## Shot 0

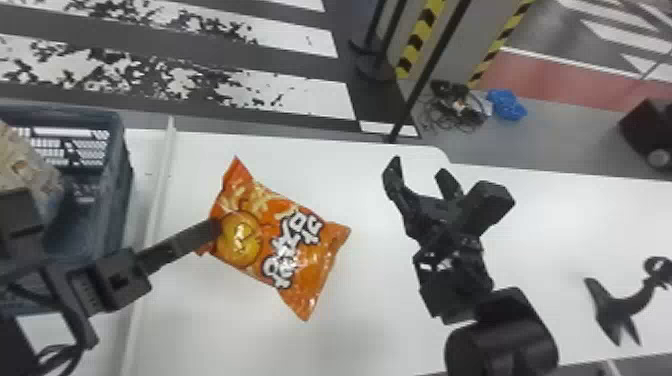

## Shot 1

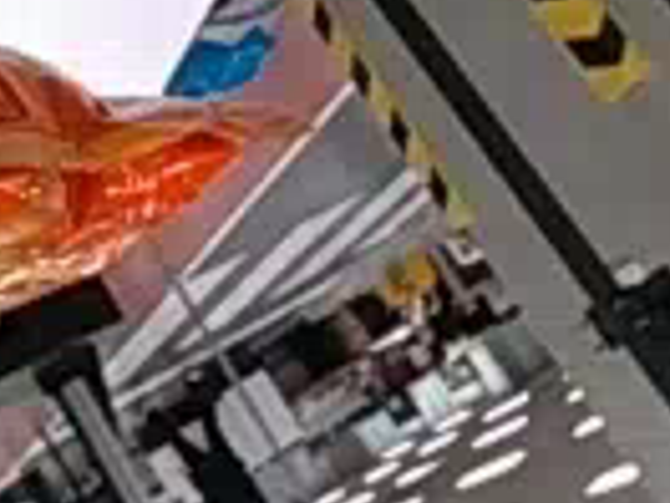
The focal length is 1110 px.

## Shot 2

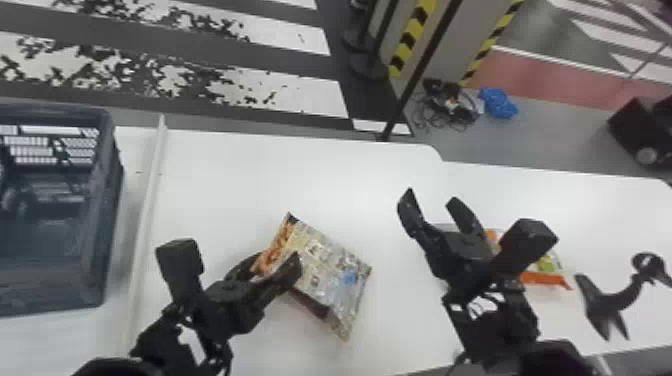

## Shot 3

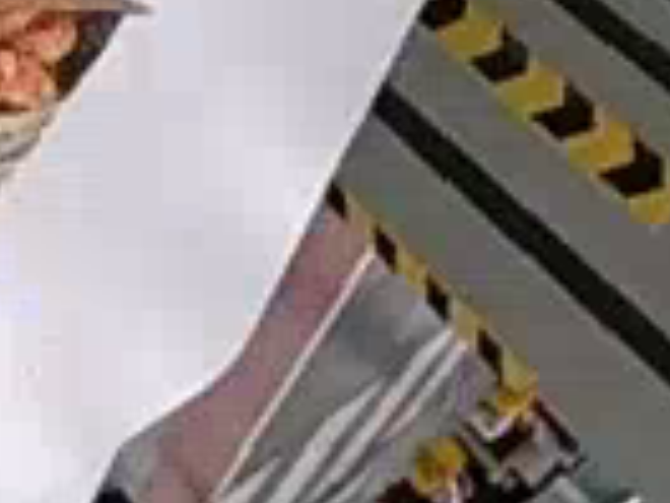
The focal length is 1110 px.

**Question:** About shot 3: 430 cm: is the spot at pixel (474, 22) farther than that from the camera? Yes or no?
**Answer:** No.

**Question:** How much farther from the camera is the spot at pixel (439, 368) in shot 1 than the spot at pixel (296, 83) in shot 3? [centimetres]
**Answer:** 1155 cm.

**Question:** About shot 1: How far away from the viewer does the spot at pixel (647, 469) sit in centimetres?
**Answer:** 279 cm.

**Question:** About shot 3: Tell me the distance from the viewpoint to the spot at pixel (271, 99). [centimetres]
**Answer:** 53 cm.

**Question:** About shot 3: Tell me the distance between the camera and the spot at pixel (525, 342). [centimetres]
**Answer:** 271 cm.

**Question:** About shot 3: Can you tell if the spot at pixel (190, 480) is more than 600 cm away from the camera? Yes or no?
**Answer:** No.

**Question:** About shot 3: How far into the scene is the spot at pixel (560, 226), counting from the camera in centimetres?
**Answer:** 253 cm.

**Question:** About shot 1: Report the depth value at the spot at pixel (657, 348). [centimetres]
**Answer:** 168 cm.

